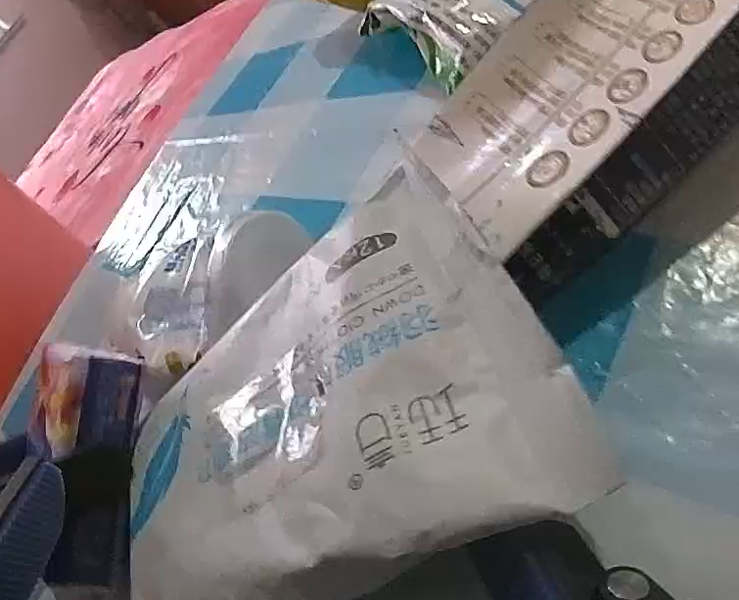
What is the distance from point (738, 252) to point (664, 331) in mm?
29

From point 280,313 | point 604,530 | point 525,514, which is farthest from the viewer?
point 280,313

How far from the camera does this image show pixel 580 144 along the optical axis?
13.6 cm

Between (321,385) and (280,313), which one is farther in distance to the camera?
(280,313)

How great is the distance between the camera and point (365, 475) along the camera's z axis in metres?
0.117

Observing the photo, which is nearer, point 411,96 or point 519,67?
point 519,67

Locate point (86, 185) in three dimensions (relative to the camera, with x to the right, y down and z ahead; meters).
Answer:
(-0.480, -0.201, 0.941)

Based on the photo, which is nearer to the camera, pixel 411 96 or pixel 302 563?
pixel 302 563

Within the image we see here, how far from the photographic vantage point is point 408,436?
0.115 m

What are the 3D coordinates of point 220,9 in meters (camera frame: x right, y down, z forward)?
(-0.257, -0.540, 0.998)

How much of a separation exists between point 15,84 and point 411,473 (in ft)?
9.631

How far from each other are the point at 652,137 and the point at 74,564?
18.9 centimetres

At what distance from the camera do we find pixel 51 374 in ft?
0.532

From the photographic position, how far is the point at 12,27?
2230 millimetres

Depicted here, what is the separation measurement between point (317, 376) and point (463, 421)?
4.1 cm

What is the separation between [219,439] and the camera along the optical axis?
148 millimetres

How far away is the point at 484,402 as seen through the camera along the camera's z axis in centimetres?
11.1

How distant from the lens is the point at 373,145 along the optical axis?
0.246 m

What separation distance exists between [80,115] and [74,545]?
1.590 meters

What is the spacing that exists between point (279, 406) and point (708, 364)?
102 mm

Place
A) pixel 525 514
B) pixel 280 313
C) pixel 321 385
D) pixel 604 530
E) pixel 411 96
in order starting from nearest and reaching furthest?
pixel 525 514
pixel 604 530
pixel 321 385
pixel 280 313
pixel 411 96

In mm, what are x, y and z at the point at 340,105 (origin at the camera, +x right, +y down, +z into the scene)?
(-12, -94, 280)

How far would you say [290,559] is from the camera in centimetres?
11.8
